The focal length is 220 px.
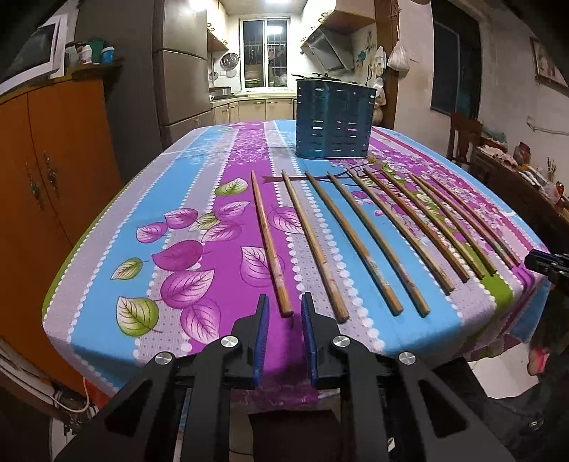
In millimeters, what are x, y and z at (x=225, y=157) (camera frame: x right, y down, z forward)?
(-108, -158, 375)

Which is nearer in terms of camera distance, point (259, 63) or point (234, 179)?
point (234, 179)

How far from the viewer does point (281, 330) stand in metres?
0.128

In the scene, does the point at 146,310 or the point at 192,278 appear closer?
the point at 146,310

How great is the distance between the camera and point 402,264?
0.552 feet

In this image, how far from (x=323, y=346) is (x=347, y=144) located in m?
0.363

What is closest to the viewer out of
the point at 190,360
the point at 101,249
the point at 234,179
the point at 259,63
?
the point at 190,360

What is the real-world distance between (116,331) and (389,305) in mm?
199

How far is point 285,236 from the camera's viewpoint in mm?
197

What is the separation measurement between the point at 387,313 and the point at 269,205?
0.163 meters

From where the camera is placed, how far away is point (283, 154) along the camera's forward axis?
0.378 meters

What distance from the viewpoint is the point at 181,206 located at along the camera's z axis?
0.243m

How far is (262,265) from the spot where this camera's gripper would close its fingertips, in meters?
0.046

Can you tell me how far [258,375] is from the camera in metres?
0.067

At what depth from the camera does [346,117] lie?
31.7 cm

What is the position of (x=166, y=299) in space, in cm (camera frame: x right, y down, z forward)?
(-8.6, 4.2, 14.2)

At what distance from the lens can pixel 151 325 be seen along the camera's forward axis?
124 mm

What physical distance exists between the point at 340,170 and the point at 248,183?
146mm

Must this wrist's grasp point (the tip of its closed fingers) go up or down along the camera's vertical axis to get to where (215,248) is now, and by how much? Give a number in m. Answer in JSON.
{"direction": "up", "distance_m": 0.029}

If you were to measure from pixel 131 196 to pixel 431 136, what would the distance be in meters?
2.071

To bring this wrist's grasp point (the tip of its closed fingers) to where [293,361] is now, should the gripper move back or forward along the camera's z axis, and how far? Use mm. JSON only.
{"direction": "back", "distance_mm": 19}

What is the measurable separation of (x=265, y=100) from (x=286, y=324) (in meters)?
3.269

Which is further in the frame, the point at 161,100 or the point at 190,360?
the point at 161,100

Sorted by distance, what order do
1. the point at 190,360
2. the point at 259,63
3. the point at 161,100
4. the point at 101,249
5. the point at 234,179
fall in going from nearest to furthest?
the point at 190,360
the point at 101,249
the point at 234,179
the point at 161,100
the point at 259,63

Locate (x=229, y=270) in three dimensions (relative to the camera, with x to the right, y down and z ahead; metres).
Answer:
(-0.042, 0.022, 0.165)

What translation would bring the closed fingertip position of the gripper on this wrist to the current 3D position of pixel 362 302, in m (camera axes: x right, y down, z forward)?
(0.055, 0.007, 0.011)

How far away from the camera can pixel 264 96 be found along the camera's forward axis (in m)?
2.619
